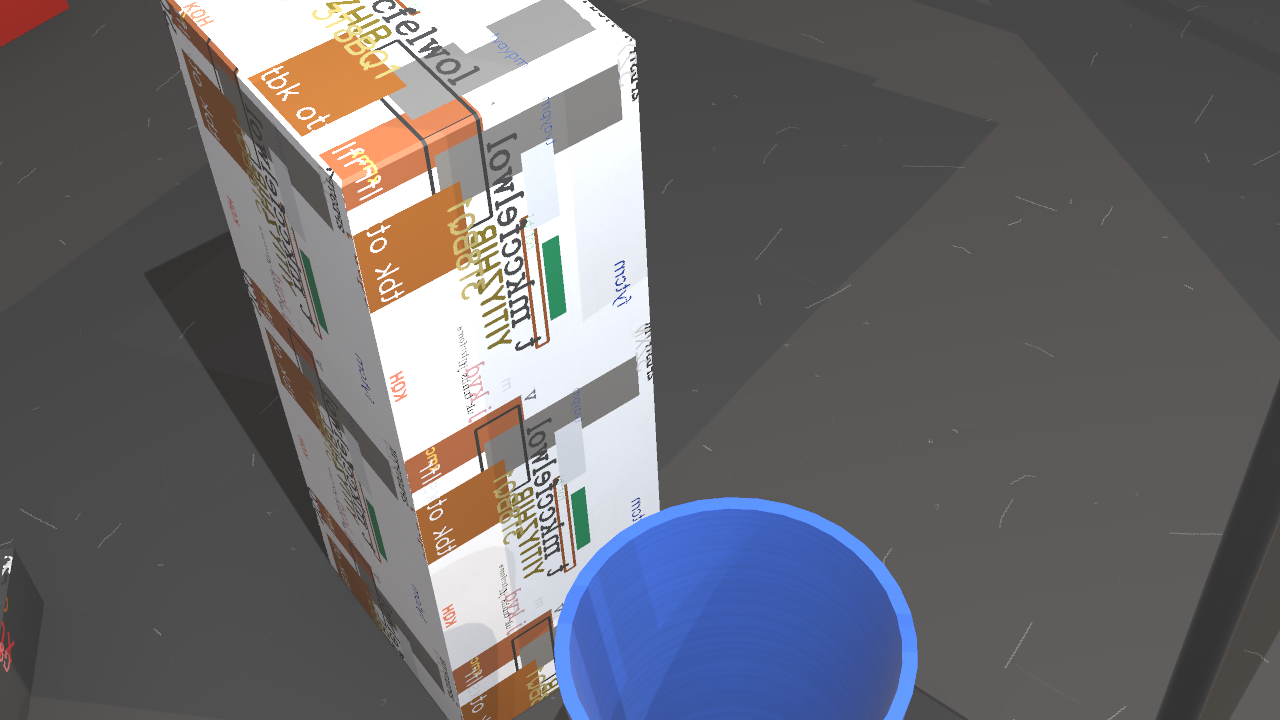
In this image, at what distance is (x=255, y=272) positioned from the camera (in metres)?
0.399

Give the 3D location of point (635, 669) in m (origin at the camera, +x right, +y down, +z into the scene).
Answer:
(-0.001, 0.070, 0.396)

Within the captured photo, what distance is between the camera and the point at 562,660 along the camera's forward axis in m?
0.350

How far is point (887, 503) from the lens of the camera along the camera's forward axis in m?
0.508

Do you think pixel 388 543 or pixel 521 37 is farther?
pixel 388 543

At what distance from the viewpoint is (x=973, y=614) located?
0.483m

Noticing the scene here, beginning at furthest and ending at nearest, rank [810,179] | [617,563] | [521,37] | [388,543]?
1. [810,179]
2. [388,543]
3. [617,563]
4. [521,37]

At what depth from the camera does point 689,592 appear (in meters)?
0.390

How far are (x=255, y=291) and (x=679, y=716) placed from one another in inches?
5.57

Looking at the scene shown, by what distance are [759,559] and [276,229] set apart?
0.409ft

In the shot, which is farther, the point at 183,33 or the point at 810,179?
the point at 810,179

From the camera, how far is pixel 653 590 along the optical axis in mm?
384

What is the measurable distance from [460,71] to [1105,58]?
0.370 meters

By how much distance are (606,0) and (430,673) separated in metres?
0.305

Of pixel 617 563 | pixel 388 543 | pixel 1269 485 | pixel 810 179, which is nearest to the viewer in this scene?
pixel 1269 485

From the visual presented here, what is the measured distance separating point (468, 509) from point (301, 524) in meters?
0.133

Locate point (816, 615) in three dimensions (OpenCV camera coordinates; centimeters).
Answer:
(3.9, 5.6, 38.7)

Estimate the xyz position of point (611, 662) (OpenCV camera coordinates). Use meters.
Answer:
(-0.006, 0.066, 0.384)

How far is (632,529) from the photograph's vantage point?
37.0 centimetres

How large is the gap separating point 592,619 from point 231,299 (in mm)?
249

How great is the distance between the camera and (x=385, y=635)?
0.484m

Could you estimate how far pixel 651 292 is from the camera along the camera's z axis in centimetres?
56.6

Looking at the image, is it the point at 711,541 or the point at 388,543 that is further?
the point at 388,543
